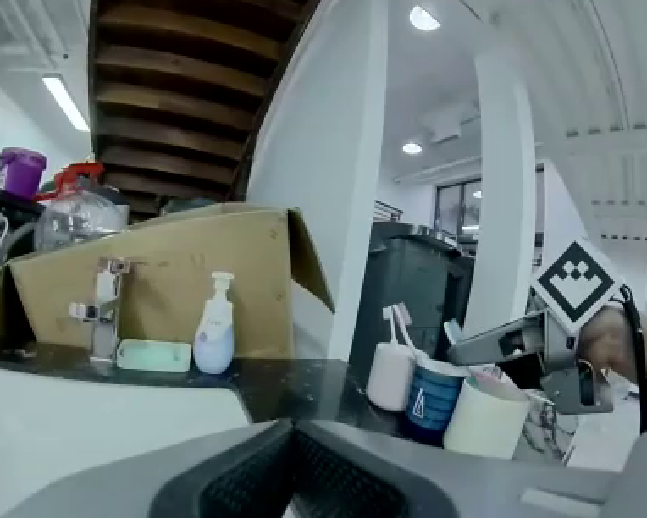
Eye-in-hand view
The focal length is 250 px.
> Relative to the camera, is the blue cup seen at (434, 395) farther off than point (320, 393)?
No.
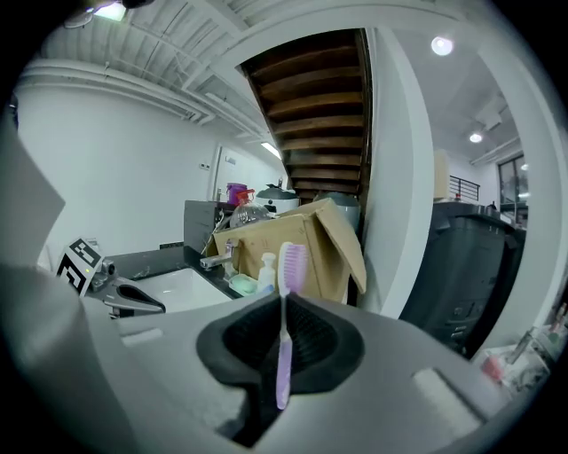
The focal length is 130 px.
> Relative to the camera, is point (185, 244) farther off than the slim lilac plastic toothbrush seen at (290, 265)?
Yes.
